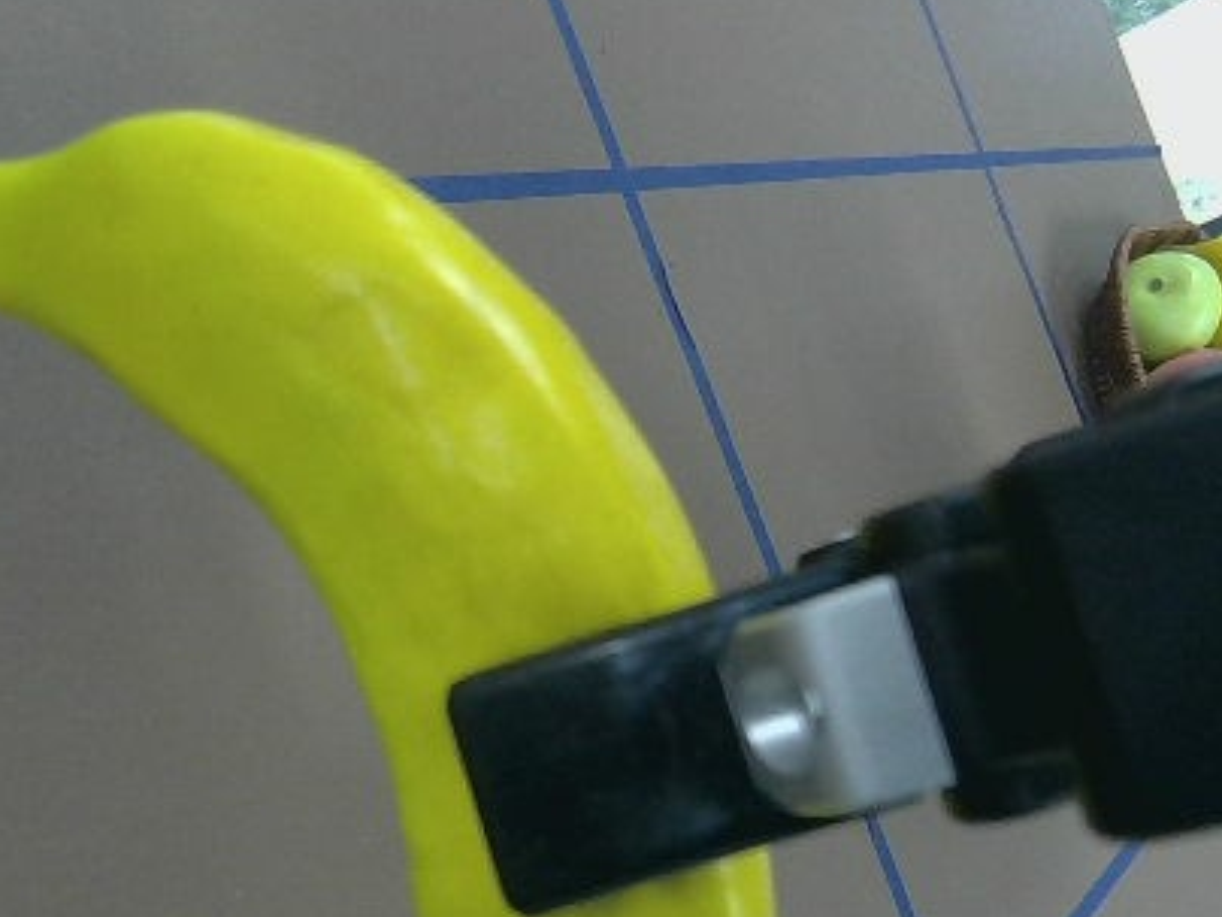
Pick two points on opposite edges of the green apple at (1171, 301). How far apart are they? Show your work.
Actual size ≈ 6.2 cm
Endpoints: (1128, 318), (1219, 284)
Size in the image = √((1219 − 1128)² + (318 − 284)²) = 97 px
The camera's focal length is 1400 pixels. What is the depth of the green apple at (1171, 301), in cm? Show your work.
Distance from the camera = focal length × actual size / size in the image = 1400 × 6.2 / 97 = 89.5 cm
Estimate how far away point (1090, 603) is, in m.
0.096
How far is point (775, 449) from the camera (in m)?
0.606
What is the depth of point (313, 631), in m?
0.401
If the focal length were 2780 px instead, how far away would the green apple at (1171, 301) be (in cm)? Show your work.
Distance from the camera = focal length × actual size / size in the image = 2780 × 6.2 / 97 = 177.7 cm
